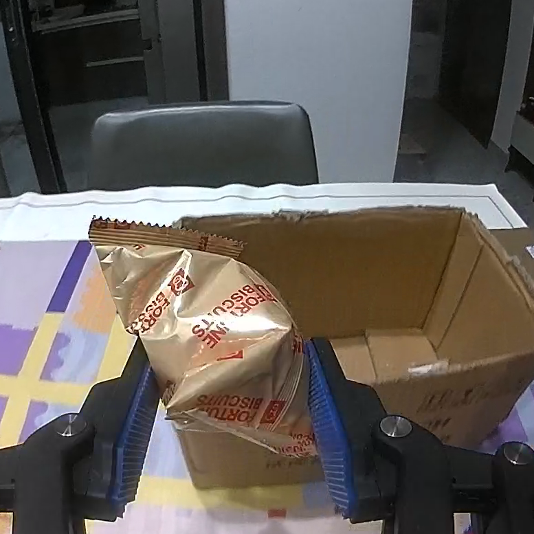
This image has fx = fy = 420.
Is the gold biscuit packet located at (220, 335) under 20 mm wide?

No

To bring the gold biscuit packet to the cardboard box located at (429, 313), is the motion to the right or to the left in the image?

Right

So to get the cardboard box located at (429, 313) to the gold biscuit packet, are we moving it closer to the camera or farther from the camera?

Closer

